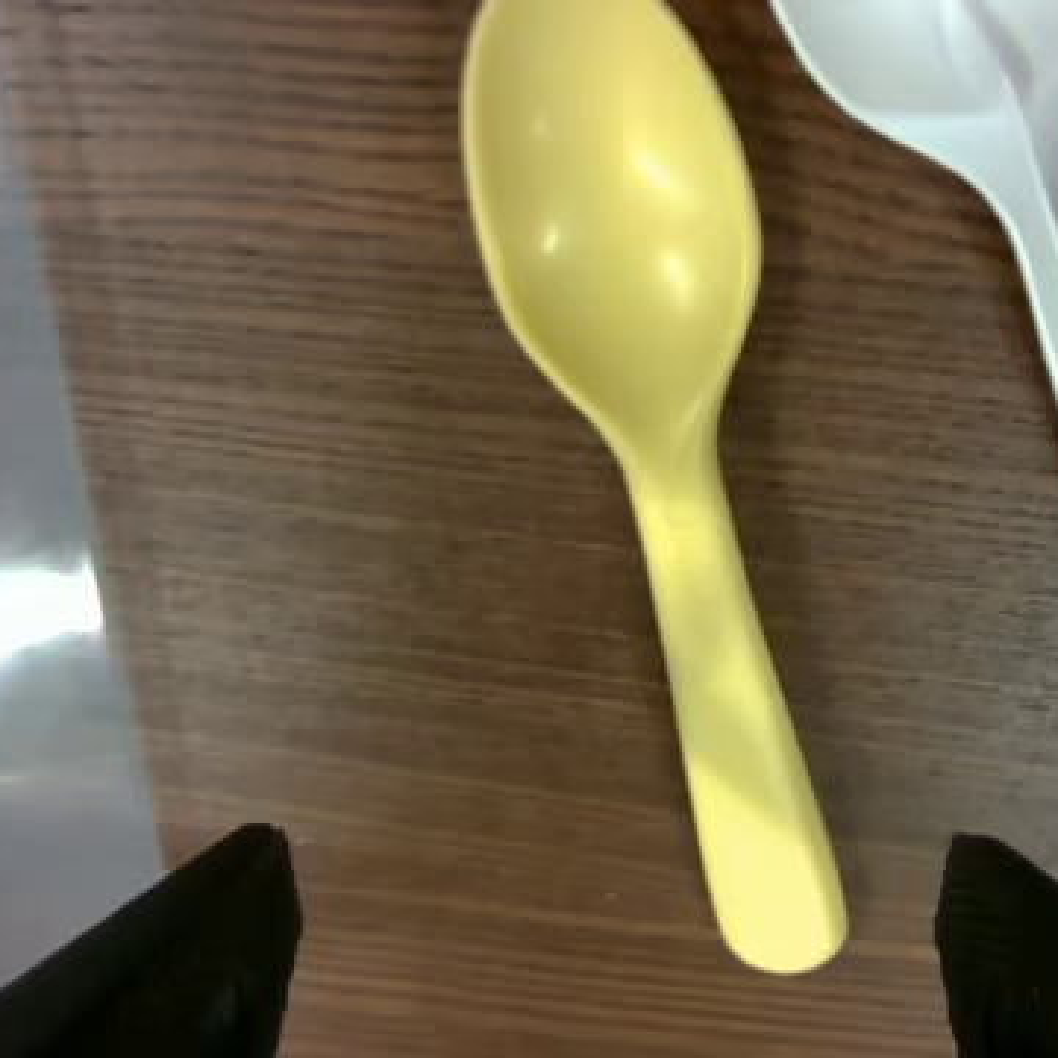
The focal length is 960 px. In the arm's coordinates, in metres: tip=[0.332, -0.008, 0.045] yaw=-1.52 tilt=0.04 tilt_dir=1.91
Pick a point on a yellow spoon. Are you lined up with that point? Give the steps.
Yellow spoon: at (606, 166)
Spot straight below the gripper: (630, 595)
Gap right in the picture ≈ -0.004 m
Gap up in the picture ≈ 0.062 m
Picture right, in the arm's axes = (cos(yaw), sin(yaw)) = (cos(-1.52), sin(-1.52)) = (0.051, -0.999)
Picture up, in the arm's axes = (-sin(yaw), cos(yaw)) = (0.999, 0.051)
Move = gap right × picture right + gap up × picture up = -0.004 × (0.051, -0.999) + 0.062 × (0.999, 0.051) = (0.062, 0.007) m
New position = tip + move = (0.332, -0.008) + (0.062, 0.007) = (0.394, -0.001) m
Distance to move = √(0.062² + 0.007²) = 0.062 m
Lined up (within 0.02 m)? 0.062 ≥ 0.02, so no
